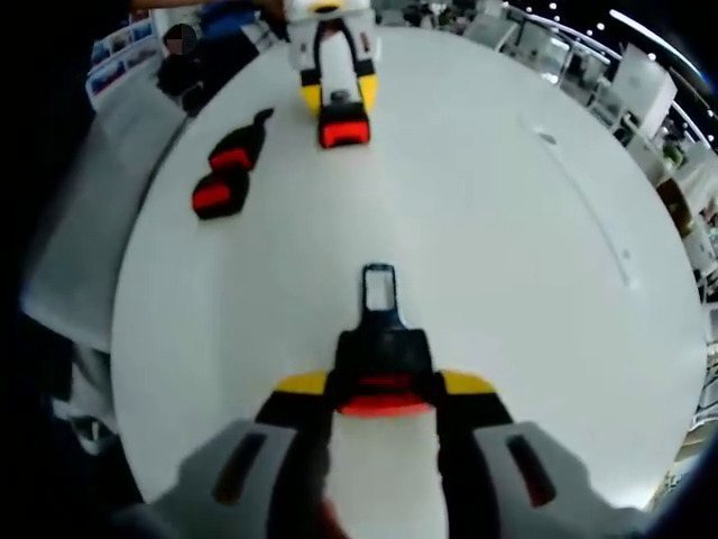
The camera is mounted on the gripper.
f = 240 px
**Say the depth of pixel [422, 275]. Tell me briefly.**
Pixel [422, 275] is at a depth of 15.7 centimetres.

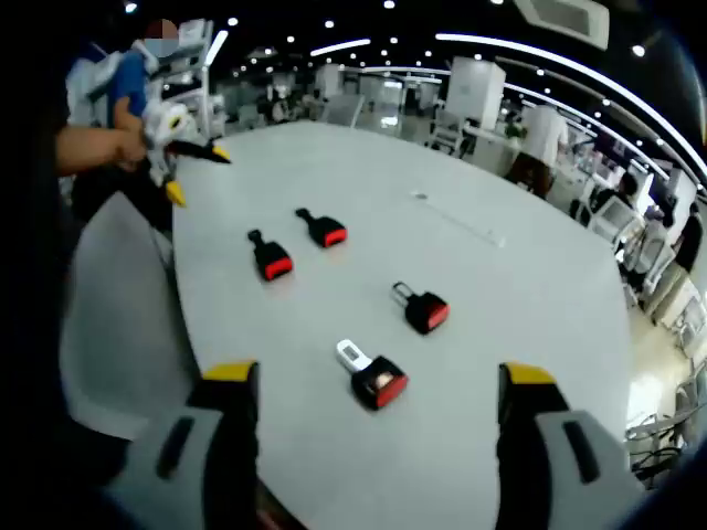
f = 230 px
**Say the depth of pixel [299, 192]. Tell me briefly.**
Pixel [299, 192] is at a depth of 52.9 centimetres.

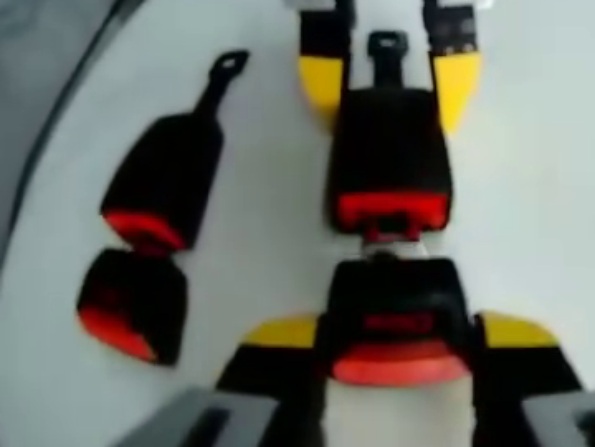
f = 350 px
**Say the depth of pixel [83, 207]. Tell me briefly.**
Pixel [83, 207] is at a depth of 20.8 centimetres.

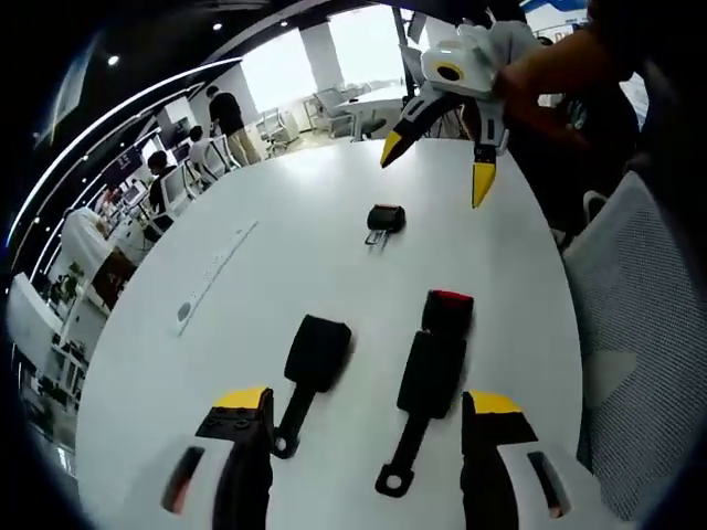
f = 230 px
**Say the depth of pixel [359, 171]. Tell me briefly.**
Pixel [359, 171] is at a depth of 52.2 centimetres.

